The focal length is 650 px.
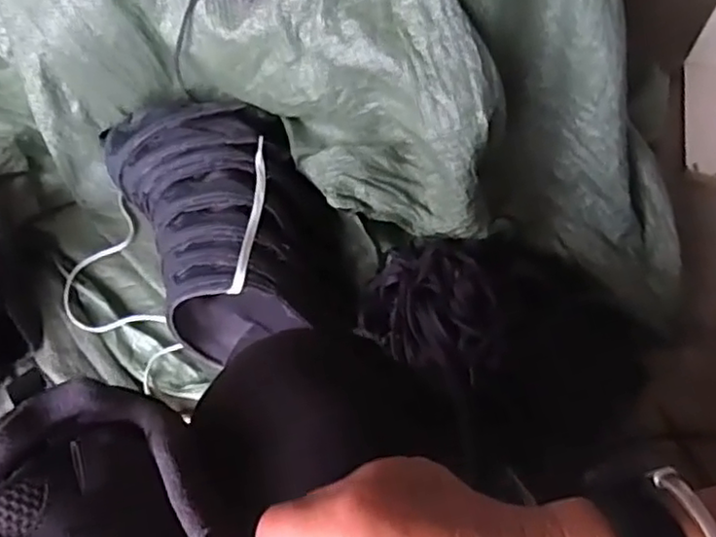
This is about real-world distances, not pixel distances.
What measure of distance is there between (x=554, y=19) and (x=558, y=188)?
0.206 meters

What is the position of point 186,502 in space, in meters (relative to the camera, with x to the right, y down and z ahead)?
(-0.072, 0.098, 0.275)

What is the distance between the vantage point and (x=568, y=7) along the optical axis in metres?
0.713

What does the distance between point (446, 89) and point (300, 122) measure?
0.243m

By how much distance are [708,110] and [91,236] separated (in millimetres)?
892

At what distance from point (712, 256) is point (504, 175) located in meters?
0.308

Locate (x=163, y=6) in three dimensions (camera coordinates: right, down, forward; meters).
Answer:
(-0.213, -0.288, 0.719)

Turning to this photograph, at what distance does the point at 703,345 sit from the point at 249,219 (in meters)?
0.626

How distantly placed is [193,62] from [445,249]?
36.3 cm

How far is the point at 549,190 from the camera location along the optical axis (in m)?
0.841

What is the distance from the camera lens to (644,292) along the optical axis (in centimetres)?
80.4

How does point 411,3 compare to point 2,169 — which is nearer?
point 411,3

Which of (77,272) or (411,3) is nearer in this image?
(411,3)

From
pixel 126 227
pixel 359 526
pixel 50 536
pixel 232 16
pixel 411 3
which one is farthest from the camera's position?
pixel 126 227

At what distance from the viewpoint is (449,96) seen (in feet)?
2.082

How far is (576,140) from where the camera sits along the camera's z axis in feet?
2.567

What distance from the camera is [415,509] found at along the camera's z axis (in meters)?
0.237

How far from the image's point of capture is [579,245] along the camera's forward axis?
0.818 m

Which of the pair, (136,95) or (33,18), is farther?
(136,95)

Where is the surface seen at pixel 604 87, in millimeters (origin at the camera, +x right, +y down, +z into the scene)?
(280, -206, 744)

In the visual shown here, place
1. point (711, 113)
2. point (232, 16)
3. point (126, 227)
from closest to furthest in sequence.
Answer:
1. point (232, 16)
2. point (126, 227)
3. point (711, 113)

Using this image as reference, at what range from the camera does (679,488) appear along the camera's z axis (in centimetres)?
23.4

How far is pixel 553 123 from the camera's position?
793 millimetres
